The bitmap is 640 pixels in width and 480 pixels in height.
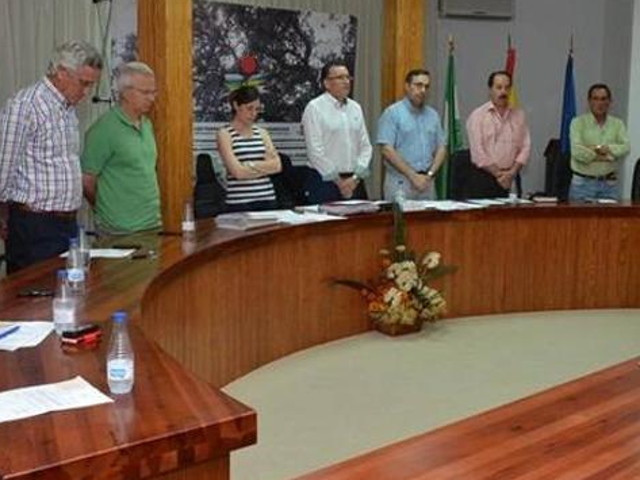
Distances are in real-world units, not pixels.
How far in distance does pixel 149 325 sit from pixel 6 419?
4.34 ft

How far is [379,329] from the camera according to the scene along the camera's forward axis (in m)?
5.21

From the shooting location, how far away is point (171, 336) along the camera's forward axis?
3.58 metres

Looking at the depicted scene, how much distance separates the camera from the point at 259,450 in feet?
11.5

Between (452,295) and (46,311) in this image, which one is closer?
(46,311)

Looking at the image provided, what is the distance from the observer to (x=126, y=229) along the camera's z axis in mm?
4396

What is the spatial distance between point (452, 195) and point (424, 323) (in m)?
1.29

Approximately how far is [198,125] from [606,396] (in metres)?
6.28

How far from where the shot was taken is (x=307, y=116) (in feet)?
18.2

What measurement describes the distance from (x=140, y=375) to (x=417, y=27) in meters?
5.45

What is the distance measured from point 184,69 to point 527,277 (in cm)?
247

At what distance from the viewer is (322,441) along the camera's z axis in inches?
142

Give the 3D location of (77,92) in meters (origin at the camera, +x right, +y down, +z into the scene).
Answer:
(-1.01, -0.62, 3.88)

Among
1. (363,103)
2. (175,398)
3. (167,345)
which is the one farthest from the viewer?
(363,103)

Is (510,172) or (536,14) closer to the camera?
(510,172)

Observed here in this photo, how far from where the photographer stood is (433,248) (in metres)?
5.37

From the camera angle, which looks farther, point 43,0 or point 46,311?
point 43,0

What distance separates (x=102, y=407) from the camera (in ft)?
6.32

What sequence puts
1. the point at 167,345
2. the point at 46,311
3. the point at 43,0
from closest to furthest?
the point at 46,311 < the point at 167,345 < the point at 43,0

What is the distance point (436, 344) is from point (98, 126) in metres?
2.13

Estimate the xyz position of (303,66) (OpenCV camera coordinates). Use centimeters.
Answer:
(-15, -162, 853)

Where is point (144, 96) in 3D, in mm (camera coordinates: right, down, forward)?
(-797, -654, 4215)

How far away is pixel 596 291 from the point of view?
588cm
